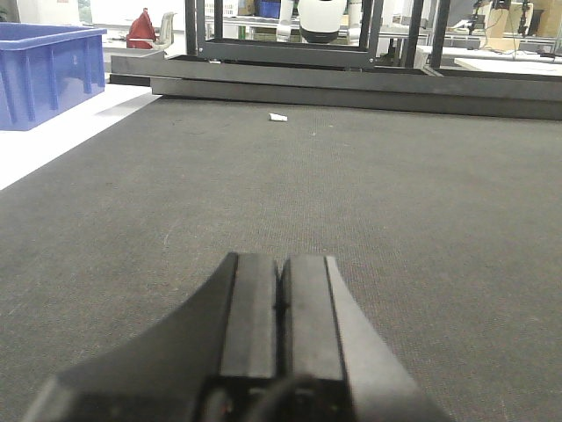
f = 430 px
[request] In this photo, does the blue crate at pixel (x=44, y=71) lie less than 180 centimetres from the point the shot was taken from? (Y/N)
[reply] Y
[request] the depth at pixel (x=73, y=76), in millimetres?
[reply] 884 millimetres
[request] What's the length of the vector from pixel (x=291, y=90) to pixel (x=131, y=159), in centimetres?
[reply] 45.8 centimetres
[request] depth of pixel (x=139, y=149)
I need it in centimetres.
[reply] 66.5 centimetres
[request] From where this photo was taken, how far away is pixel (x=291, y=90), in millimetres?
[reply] 966 millimetres
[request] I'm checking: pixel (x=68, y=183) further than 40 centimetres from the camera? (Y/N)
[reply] Y
